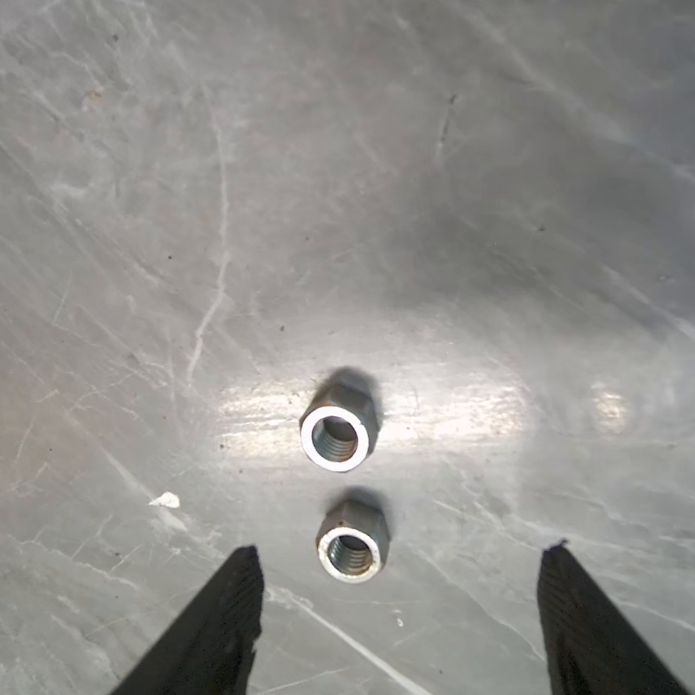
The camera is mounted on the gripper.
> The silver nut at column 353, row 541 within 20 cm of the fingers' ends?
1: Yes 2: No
1
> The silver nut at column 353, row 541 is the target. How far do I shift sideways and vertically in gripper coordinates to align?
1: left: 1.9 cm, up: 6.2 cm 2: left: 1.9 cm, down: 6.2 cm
2
